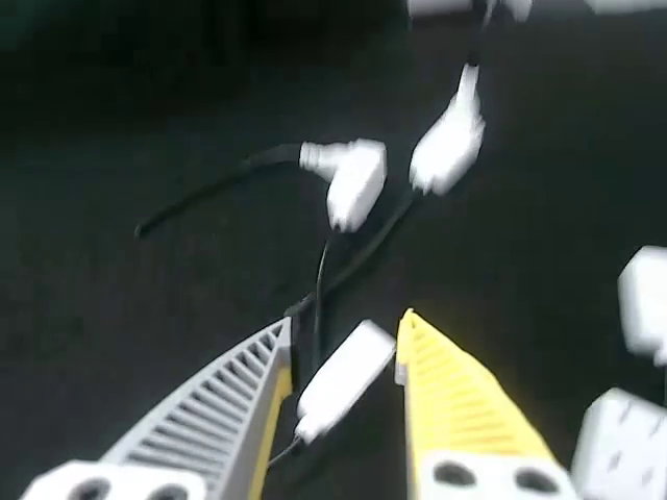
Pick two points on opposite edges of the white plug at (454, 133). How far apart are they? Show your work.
Actual size ~ 3.3 cm
Opposite edges: (435, 122), (479, 148)
Apparent size = sqrt((479 - 435)**2 + (148 - 122)**2) = 51 px
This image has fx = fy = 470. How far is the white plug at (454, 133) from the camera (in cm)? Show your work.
Depth = focal length * actual size / apparent size = 470 * 3.3 / 51 = 30.4 cm
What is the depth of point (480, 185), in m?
0.302
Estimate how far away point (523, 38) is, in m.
0.393
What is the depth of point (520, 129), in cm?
33.0
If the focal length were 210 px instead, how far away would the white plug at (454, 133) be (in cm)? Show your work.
Depth = focal length * actual size / apparent size = 210 * 3.3 / 51 = 13.6 cm
